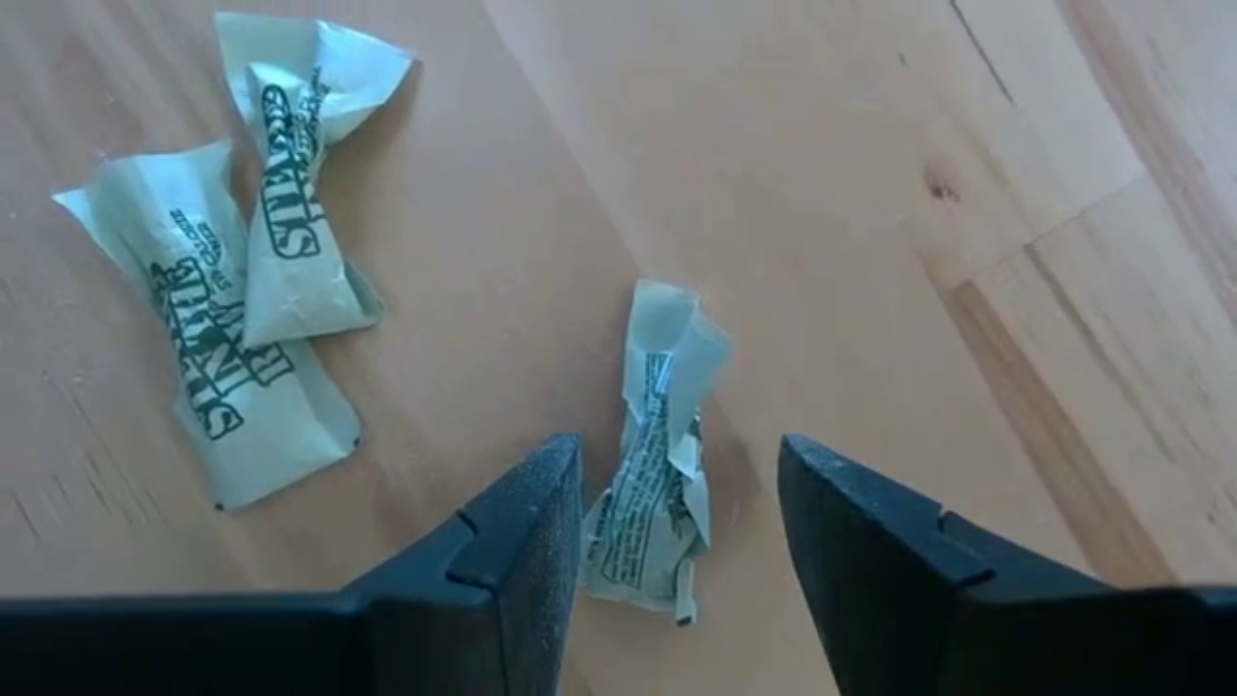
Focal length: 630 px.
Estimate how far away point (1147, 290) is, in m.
0.112
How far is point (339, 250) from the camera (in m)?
0.106
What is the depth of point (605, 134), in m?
0.112
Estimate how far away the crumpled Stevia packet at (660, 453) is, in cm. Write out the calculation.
Real size ≈ 5.6 cm
Edge pixels: (633, 603), (691, 291)
Size in pixels = √((691 − 633)² + (603 − 291)²) = 317 px
Depth = focal length × real size / size in pixels = 630 × 5.6 / 317 = 11.1 cm
